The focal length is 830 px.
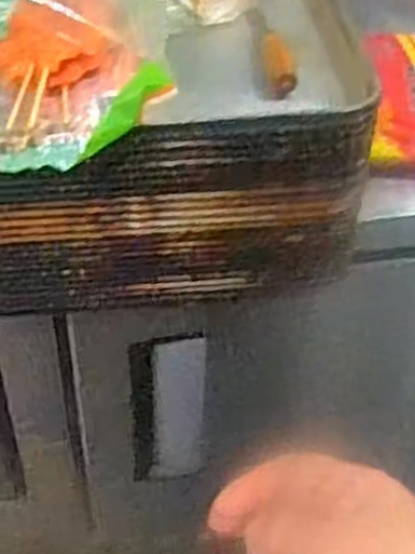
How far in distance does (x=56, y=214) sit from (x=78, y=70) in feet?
0.40

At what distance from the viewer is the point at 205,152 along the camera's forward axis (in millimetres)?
699

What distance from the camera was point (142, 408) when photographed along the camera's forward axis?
1.15 m

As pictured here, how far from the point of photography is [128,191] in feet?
2.36

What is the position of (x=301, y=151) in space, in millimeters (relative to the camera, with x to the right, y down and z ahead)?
(72, -99, 697)

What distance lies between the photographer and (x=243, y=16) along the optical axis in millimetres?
829

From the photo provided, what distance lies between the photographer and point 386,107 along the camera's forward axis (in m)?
1.02

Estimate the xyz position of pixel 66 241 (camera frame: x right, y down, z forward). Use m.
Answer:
(-0.131, -0.032, 0.755)

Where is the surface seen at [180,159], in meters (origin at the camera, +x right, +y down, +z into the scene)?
(-0.025, -0.096, 0.702)

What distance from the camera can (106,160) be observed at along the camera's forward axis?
700mm

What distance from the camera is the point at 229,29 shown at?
828 millimetres

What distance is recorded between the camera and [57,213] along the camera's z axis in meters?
0.73

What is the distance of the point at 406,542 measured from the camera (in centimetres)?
35.6
